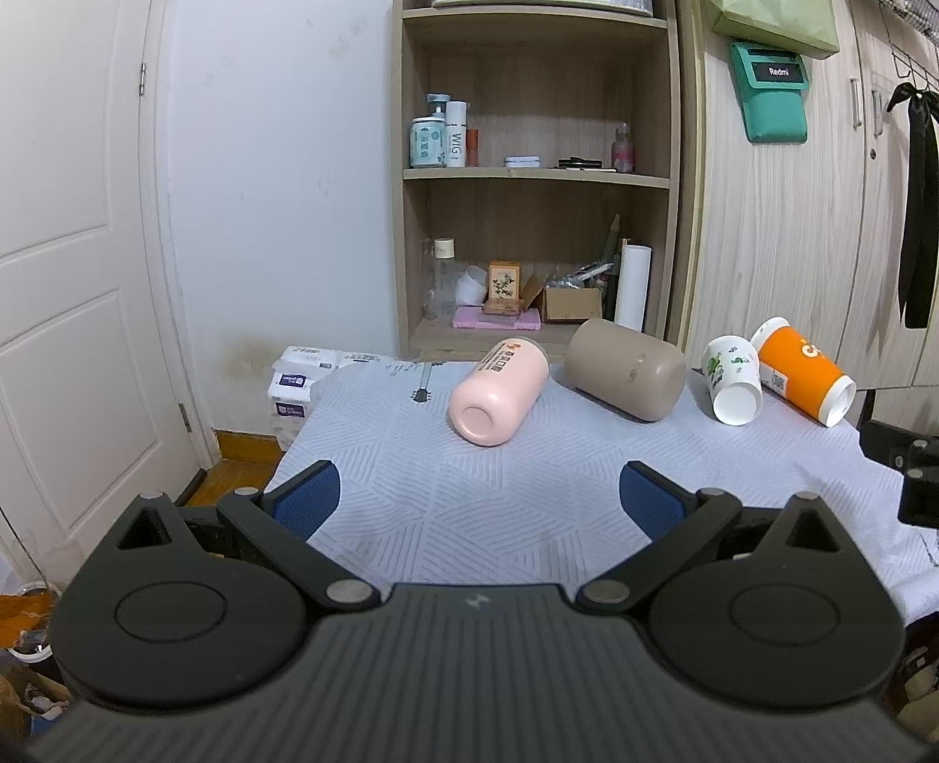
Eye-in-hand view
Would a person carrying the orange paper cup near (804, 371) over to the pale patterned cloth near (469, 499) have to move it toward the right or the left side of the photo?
Left
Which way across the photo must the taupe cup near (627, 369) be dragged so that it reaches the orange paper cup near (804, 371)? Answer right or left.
Right
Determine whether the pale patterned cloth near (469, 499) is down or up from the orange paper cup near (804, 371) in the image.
Down
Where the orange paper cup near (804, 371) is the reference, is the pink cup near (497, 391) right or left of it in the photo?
Left
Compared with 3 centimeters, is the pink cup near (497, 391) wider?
Yes
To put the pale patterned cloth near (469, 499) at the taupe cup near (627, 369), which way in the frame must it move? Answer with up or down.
Up
